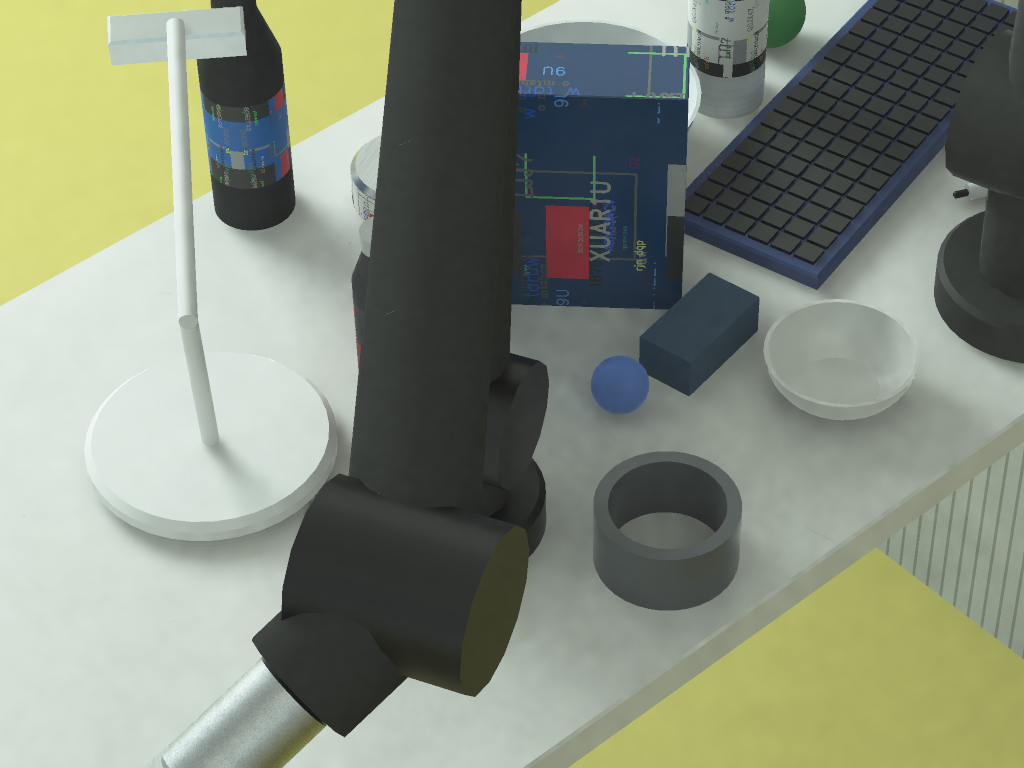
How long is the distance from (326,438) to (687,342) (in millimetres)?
255

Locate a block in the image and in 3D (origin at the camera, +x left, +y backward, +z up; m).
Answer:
(699,333), at (-0.128, -1.922, 0.034)

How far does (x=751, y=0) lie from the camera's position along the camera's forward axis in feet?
6.76

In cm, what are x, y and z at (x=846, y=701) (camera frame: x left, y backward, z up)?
(-31.9, -268.0, -30.2)

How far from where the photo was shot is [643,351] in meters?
1.93

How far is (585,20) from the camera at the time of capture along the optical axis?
6.998ft

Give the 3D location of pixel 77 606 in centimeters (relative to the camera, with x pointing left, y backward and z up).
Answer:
(27.8, -179.9, -14.2)

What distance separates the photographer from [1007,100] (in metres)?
1.84

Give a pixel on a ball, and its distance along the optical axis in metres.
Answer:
(620, 384), 1.885 metres

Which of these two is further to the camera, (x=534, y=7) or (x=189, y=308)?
(x=534, y=7)

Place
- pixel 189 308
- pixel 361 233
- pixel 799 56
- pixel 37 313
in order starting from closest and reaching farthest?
1. pixel 189 308
2. pixel 361 233
3. pixel 37 313
4. pixel 799 56

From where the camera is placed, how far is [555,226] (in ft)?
6.36

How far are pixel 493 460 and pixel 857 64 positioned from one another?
58.7 cm

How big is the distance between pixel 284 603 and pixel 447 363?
14.1cm

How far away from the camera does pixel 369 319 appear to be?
1.38 metres

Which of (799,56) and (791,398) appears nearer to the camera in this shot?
(791,398)

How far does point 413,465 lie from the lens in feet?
4.33

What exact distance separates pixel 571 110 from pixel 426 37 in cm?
43.7

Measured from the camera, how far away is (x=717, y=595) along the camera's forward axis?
179.5 centimetres
